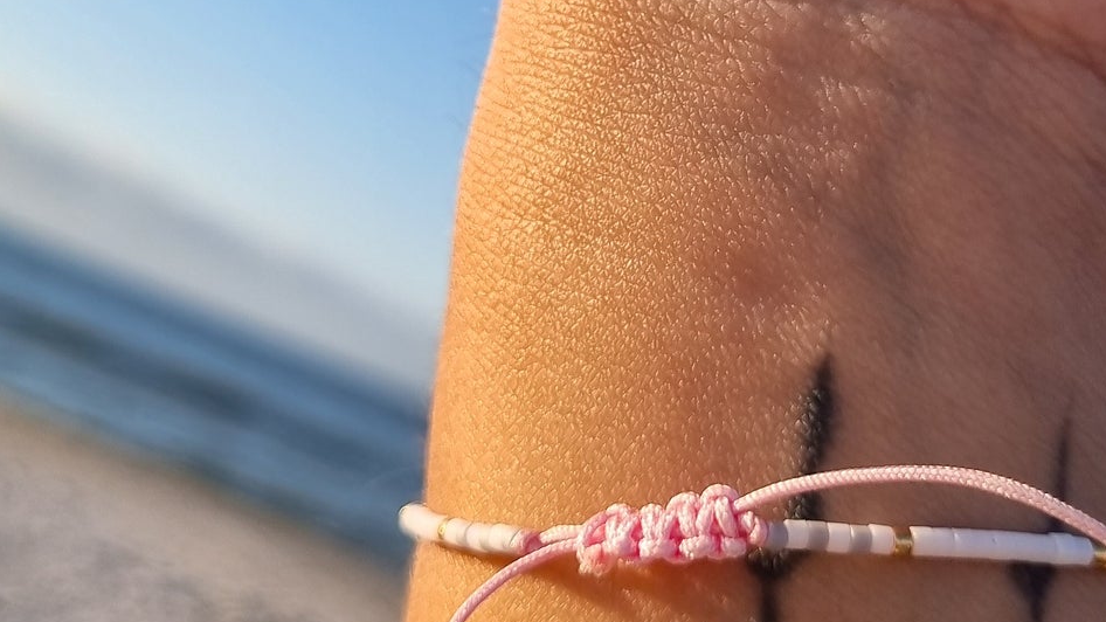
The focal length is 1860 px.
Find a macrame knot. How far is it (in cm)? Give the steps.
Position in the image: (670, 531)
Endpoints: (575, 545), (760, 518)
Span in pixels = √((760 - 575)² + (545 - 518)²) = 187 px
Real span ≈ 1.4 cm
Distance = focal length × real span / span in pixels = 1860 × 1.4 / 187 = 13.9 cm
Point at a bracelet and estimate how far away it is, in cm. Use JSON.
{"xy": [751, 530], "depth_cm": 13.7}
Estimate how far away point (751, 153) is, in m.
0.154
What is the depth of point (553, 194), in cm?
15.8
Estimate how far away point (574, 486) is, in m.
0.145
